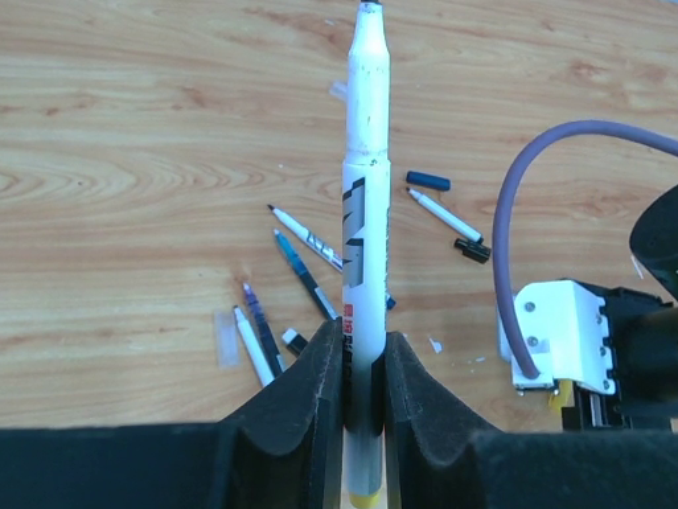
**The loose pens located at (x=300, y=235) and the white pen located at (x=366, y=151): which is further from the camera?**
loose pens

**Quick one: depth of the spot at (x=212, y=93) in cm? Digits only.**
47.5

**How far does the camera sit from the dark blue cap located at (x=426, y=181) in cm? Digits only.**
48.5

**How far back from the lens is the spot at (x=346, y=25) in cm? Digits only.**
54.7

**The spot at (x=101, y=343) is how far from the camera in cm? Digits only.**
37.2

